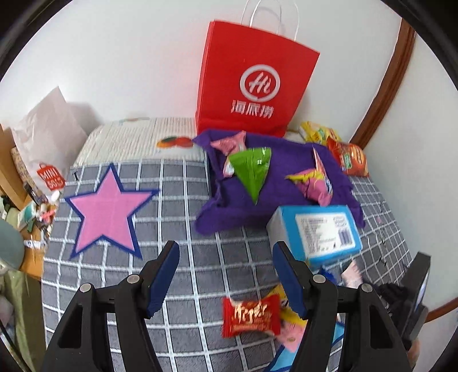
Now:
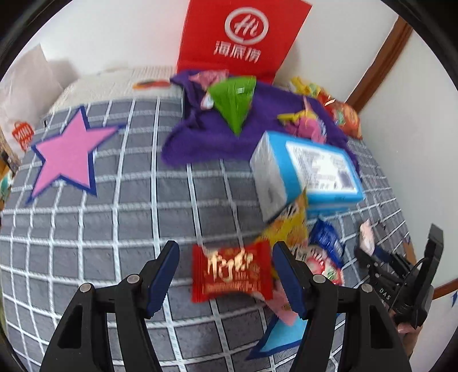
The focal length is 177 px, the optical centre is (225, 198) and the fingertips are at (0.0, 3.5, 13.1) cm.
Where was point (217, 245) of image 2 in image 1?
[241, 298]
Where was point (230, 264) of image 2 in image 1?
[251, 312]
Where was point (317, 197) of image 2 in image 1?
[318, 258]
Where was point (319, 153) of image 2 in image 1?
[323, 218]
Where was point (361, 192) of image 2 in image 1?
[359, 244]
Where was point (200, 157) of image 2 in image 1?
[226, 225]
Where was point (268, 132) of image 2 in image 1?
[281, 208]
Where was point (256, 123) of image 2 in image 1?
[272, 184]
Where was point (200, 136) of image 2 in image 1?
[226, 210]
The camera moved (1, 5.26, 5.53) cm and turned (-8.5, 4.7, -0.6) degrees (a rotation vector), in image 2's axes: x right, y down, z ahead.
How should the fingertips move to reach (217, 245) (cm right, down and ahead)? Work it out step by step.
Same point in image 1: (241, 298)
Lens distortion: too large to triangulate
Depth by eye: about 17.1 cm
Right of the camera = (x - centre x) * depth / focal length = (217 - 225) * 17.1 / 177 = -0.8 cm
Down from the camera = (y - centre y) * depth / focal length = (245 - 198) * 17.1 / 177 = 4.5 cm
From the fingertips = (right, down, depth) - fingertips = (-0.8, 4.5, 17.1) - (0.0, 3.5, 13.1) = (-0.8, 1.0, 4.0) cm
If I closed now, would that point be between the fingertips? no
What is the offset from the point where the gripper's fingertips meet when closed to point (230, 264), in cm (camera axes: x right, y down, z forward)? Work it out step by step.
Same point in image 1: (251, 312)
Lens distortion: too large to triangulate
Depth by eye: about 14.3 cm
Right of the camera: about 0.4 cm
Down from the camera: about 5.6 cm
From the fingertips = (right, down, depth) - fingertips = (0.4, 5.6, 14.3) - (0.0, 3.5, 13.1) = (0.4, 2.1, 1.2) cm
If I closed now, would that point be between the fingertips? no
